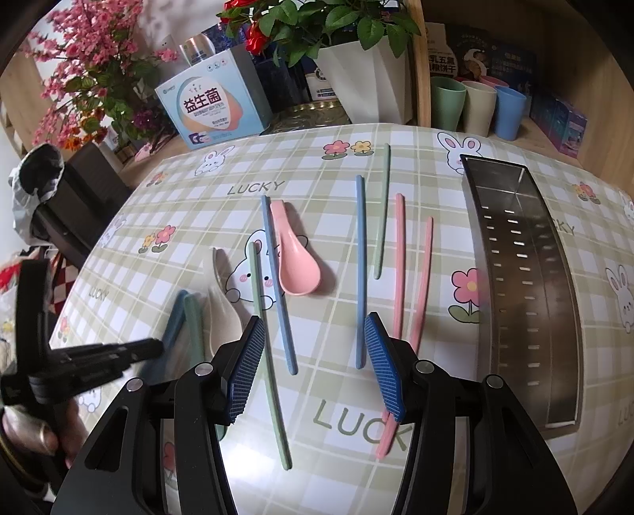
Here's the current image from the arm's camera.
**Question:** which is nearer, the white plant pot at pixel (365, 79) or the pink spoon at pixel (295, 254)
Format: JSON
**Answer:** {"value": "pink spoon"}

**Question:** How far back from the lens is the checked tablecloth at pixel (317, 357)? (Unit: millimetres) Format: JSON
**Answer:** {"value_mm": 185}

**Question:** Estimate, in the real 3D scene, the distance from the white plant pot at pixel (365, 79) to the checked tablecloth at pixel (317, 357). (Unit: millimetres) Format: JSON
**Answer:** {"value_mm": 386}

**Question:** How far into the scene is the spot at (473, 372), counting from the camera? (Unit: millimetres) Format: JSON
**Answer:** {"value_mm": 144}

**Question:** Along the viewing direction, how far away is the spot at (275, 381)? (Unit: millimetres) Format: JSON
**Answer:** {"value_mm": 180}

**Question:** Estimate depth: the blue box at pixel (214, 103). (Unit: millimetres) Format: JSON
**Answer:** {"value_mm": 466}

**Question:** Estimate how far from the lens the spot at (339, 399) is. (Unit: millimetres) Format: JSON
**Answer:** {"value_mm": 162}

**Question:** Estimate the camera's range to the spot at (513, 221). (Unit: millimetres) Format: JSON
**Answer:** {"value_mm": 206}

